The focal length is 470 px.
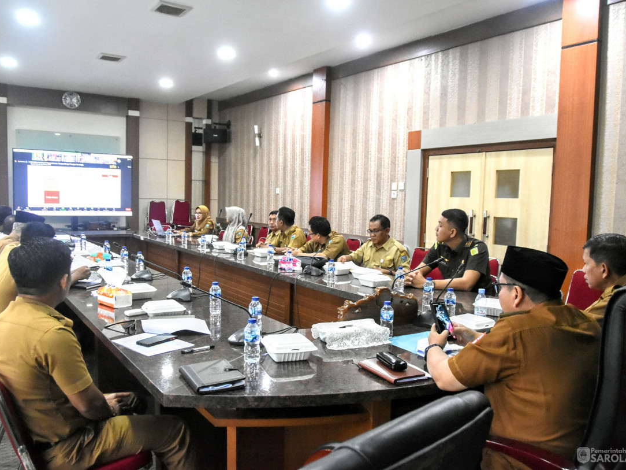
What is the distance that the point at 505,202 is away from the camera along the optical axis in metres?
4.65

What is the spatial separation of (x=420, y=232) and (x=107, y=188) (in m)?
5.65

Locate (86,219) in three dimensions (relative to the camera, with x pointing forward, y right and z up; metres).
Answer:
(8.34, -4.02, 0.27)

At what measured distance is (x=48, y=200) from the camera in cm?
777

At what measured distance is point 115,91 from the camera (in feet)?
26.0

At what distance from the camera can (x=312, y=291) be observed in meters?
3.47

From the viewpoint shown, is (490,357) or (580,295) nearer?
(490,357)

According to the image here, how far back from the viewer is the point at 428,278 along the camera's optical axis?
129 inches

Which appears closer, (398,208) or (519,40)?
(519,40)

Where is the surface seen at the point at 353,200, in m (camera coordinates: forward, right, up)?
(6.35, 0.55, 0.47)

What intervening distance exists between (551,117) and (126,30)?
4.24 m

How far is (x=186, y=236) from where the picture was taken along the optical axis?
6.11 m

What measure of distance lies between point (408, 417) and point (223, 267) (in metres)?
4.28

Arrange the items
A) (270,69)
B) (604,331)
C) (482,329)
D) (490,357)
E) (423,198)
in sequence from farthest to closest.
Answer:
1. (270,69)
2. (423,198)
3. (482,329)
4. (490,357)
5. (604,331)

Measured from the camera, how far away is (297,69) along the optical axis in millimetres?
6857

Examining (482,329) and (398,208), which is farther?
(398,208)

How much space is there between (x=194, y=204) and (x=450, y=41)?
6003 millimetres

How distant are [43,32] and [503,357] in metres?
5.52

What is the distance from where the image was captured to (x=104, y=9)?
4264 millimetres

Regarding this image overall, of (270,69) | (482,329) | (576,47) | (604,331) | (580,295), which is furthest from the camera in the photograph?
(270,69)

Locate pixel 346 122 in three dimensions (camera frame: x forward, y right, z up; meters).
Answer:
(6.43, 0.47, 1.55)

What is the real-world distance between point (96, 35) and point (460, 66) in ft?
12.8

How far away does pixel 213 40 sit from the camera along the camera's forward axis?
16.7ft
